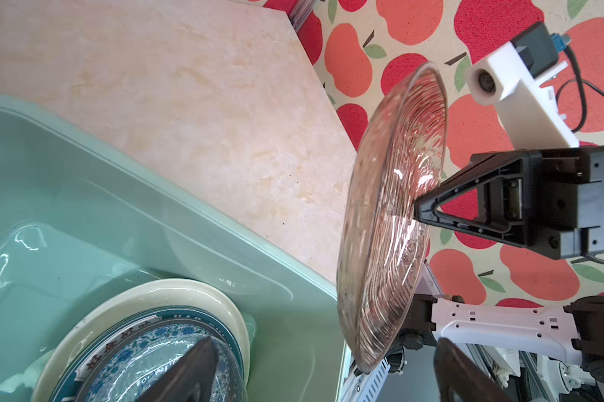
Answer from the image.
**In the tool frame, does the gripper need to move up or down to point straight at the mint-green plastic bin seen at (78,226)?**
down

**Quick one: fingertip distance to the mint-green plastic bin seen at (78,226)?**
33.7 cm

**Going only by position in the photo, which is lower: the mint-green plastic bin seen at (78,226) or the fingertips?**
the fingertips

